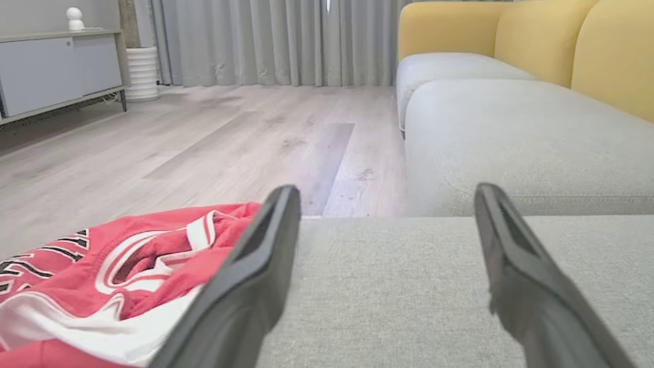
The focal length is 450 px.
please estimate depth for the wooden floor @ [73, 179]
Tell me briefly.
The camera depth at the wooden floor @ [73, 179] is 5.9 ft.
How far into the scene is point [358, 19], counting from the camera? Tell me briefly.
Point [358, 19] is at a depth of 11.7 ft.
Need depth of the crumpled red shirt @ [36, 334] from the camera. Use a full sentence.
Seen from the camera, the crumpled red shirt @ [36, 334] lies at a depth of 0.9 ft.
What's the distance from my viewpoint to point [262, 167]? Use a full sentence.
The estimated depth of point [262, 167] from the camera is 6.0 ft.
